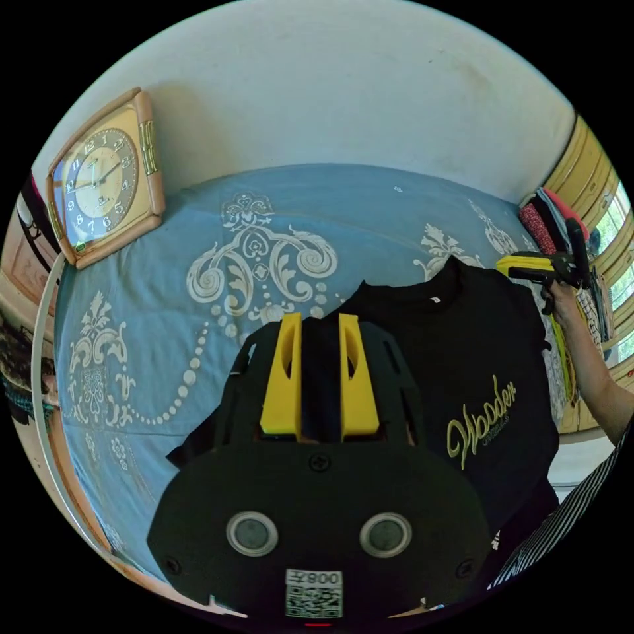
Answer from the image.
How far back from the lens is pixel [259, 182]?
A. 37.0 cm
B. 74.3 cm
A.
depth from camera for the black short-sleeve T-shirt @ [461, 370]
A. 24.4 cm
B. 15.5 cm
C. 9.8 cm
A.
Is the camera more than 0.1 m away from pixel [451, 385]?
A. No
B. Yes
B.
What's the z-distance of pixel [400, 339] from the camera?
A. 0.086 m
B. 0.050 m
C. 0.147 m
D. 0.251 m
D.
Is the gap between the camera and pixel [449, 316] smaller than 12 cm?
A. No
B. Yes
A.
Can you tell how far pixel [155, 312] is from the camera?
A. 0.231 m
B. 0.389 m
A.
